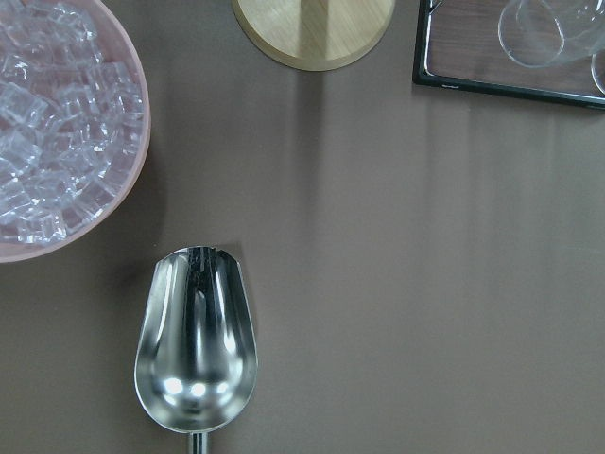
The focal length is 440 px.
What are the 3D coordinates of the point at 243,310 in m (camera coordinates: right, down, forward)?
(-0.051, 0.073, 0.373)

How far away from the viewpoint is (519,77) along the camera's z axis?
40.9 centimetres

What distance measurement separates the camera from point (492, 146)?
413 millimetres

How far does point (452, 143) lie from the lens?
1.342 ft

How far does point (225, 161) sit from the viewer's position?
1.274ft

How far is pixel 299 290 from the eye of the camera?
0.397 metres

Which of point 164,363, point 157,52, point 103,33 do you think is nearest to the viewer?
point 103,33

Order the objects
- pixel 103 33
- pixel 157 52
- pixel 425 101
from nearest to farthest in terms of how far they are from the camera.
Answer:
pixel 103 33 → pixel 157 52 → pixel 425 101

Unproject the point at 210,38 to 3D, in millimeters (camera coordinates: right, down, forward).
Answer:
(-82, -165, 386)

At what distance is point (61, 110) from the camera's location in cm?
32.8

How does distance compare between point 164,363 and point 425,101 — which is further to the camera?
point 425,101

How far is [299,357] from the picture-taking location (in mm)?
398

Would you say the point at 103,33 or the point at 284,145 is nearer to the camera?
the point at 103,33

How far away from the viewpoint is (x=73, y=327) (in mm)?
377

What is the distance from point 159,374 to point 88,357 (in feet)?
0.255

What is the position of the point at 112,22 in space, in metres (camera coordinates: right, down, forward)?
(-0.123, -0.131, 0.282)

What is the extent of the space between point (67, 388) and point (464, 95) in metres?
0.443

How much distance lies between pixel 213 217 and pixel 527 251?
0.978 ft

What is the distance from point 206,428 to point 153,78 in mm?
297

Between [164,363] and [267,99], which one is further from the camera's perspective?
[267,99]

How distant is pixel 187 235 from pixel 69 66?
159mm

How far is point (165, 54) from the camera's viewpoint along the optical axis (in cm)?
38.2

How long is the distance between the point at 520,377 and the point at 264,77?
37.1 cm
